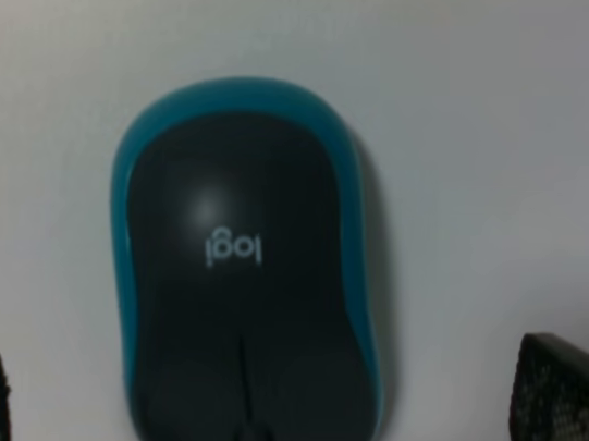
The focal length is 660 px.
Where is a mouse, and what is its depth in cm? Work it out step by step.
Position in the image: (252, 353)
Edges: (118, 291), (366, 270)
Span in pixels = √((366 - 118)² + (291 - 270)²) = 249 px
Real span ≈ 5.1 cm
Distance = focal length × real span / span in pixels = 660 × 5.1 / 249 = 13.5 cm
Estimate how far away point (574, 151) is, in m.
0.17
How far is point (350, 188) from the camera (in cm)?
13.2
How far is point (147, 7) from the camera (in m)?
0.16
